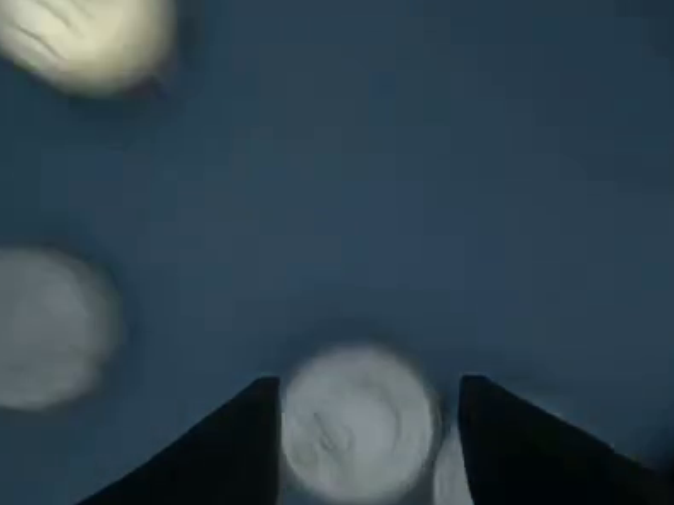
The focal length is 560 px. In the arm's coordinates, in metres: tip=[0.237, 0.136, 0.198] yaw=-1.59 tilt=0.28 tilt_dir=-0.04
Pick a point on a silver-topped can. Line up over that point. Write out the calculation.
Silver-topped can: pixel (359, 422)
Where the gripper would land: (334, 301)
Error right in the picture ~ 0.012 m
Error up in the picture ~ -0.060 m
Picture right, in the arm's axes = (cos(yaw), sin(yaw)) = (cos(-1.59), sin(-1.59)) = (-0.019, -1.000)
Picture up, in the arm's axes = (-sin(yaw), cos(yaw)) = (1.000, -0.019)
Move = error right * picture right + error up * picture up = 0.012 * (-0.019, -1.000) + (-0.060) * (1.000, -0.019) = (-0.060, -0.011) m
Target = tip + move = (0.237, 0.136) + (-0.060, -0.011) = (0.177, 0.125) m
Length of the move = sqrt((-0.060)**2 + (-0.011)**2) = 0.061 m
Lined up before the move (within 0.02 m)? 0.061 >= 0.02, so no
